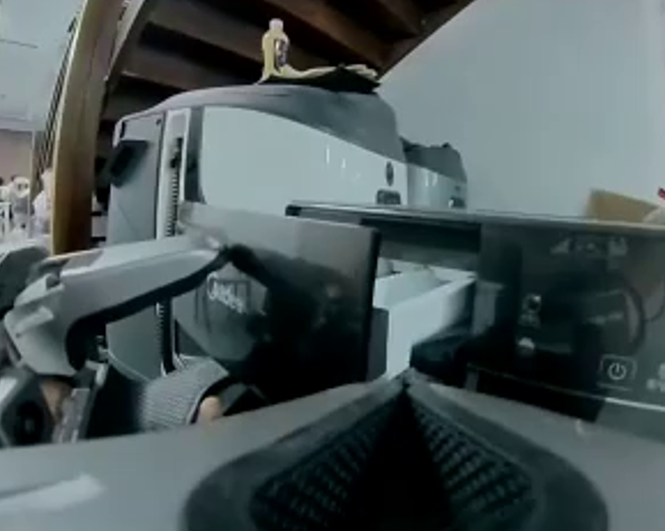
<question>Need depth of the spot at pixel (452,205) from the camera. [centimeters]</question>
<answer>around 127.1 cm</answer>
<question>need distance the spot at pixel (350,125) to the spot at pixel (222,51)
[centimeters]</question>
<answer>around 113.3 cm</answer>
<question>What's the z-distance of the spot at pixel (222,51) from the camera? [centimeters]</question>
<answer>around 135.0 cm</answer>
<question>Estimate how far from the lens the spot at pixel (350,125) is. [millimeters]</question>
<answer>around 600 mm</answer>
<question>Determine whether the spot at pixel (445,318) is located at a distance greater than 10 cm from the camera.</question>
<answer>yes</answer>
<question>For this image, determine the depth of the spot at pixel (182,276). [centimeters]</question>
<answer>around 16.1 cm</answer>
